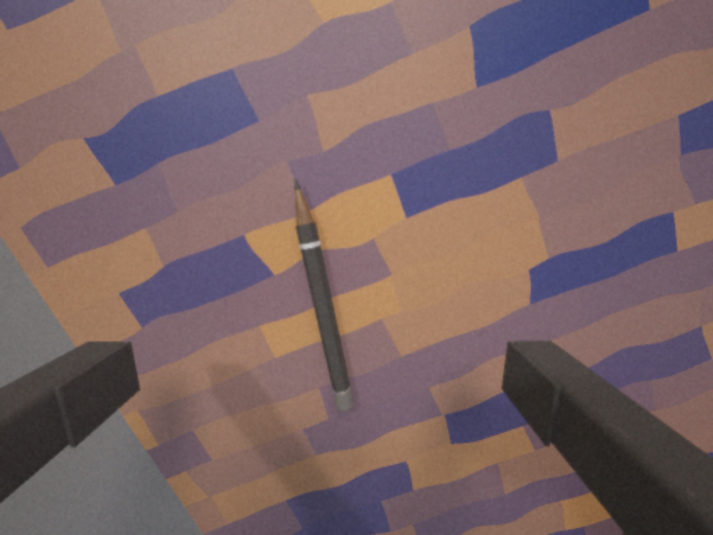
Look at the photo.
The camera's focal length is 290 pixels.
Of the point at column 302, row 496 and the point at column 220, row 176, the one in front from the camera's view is the point at column 220, row 176.
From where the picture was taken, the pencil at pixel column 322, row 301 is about eleven centimetres away.
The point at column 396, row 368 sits twelve centimetres from the camera.
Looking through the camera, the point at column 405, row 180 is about ten centimetres away.
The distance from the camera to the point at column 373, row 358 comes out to twelve centimetres.
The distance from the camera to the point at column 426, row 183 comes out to ten centimetres.
